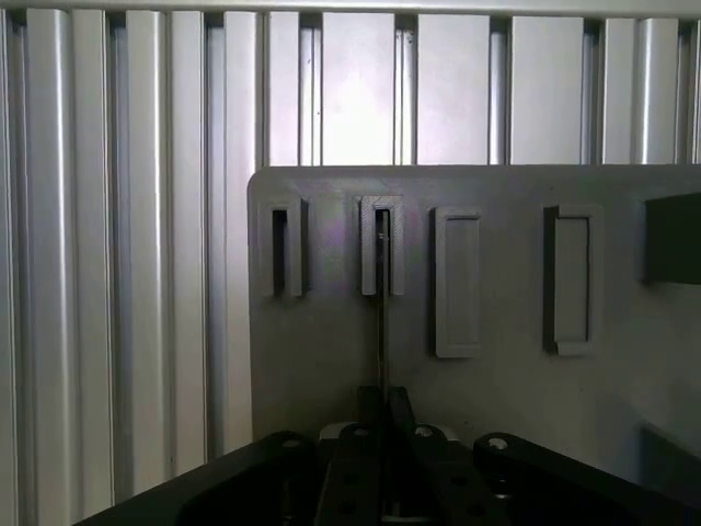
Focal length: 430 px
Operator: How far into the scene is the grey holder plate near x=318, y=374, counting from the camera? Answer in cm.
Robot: 17.4 centimeters
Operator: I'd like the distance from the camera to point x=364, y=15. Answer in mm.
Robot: 178 millimeters
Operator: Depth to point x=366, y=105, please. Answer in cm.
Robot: 17.9 centimeters
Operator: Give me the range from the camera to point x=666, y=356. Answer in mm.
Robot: 176 millimeters
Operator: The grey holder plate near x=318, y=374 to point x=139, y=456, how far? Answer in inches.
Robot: 3.3 inches
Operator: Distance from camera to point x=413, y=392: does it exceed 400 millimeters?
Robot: No
